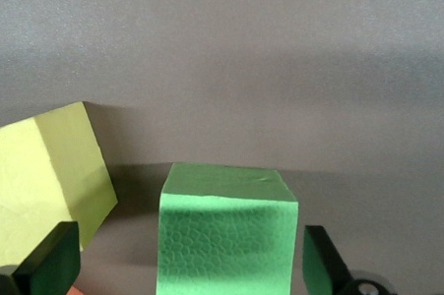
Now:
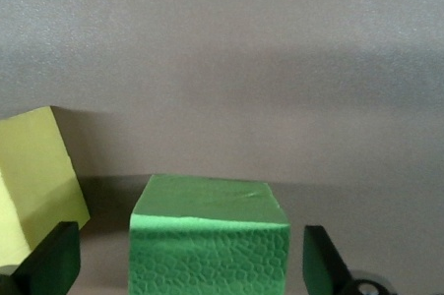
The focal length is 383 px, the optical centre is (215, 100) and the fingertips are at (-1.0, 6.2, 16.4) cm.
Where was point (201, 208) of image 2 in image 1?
[220, 190]
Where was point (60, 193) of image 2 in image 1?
[94, 178]
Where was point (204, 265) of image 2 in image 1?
[224, 238]
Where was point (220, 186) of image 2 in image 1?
[234, 172]
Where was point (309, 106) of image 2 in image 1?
[314, 101]
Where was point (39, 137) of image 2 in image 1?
[76, 128]
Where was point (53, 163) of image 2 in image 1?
[87, 152]
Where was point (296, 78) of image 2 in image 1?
[303, 76]
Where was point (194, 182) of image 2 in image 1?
[211, 169]
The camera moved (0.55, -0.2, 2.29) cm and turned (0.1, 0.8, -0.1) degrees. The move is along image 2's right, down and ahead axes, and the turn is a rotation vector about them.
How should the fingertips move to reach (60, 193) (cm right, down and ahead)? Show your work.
In image 1: (94, 178)
Lens distortion: small
Corrected for the turn = (94, 178) rotated by (-0.1, -0.8, 0.1) degrees = (88, 179)
Shift in x = 88 - 60 = 28 px
Pixels from centre = 88 - 215 = -127 px
Depth = (focal length * move right - pixels from centre * move ahead) / shift = (383 * 0.55 - (-127) * 2.29) / 28 = (210.65 - (-290.83)) / 28 = 501.48 / 28 = 17.9 cm
Right of the camera = (x - centre x) * depth / focal length = (60 - 215) * 17.9 / 383 = -7.2 cm
Down from the camera = (y - centre y) * depth / focal length = (193 - 100) * 17.9 / 383 = 4.3 cm
Offset = (right, down, depth) - fingertips = (-7.2, 4.3, 17.9) - (-1.0, 6.2, 16.4) = (-6.2, -1.9, 1.5) cm
Between the fingers? no
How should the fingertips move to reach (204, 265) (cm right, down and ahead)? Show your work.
In image 1: (224, 238)
Lens distortion: small
Corrected for the turn = (224, 238) rotated by (-0.1, -0.8, 0.1) degrees = (218, 239)
Shift in y = 239 - 265 = -26 px
Pixels from centre = 239 - 100 = 139 px
Depth = (focal length * move down - pixels from centre * move ahead) / shift = (383 * (-0.2) - 139 * 2.29) / (-26) = (-76.6 - 318.31) / (-26) = -394.91 / (-26) = 15.2 cm
Right of the camera = (x - centre x) * depth / focal length = (204 - 215) * 15.2 / 383 = -0.4 cm
Down from the camera = (y - centre y) * depth / focal length = (265 - 100) * 15.2 / 383 = 6.5 cm
Offset = (right, down, depth) - fingertips = (-0.4, 6.5, 15.2) - (-1.0, 6.2, 16.4) = (0.6, 0.3, -1.2) cm
Between the fingers? yes
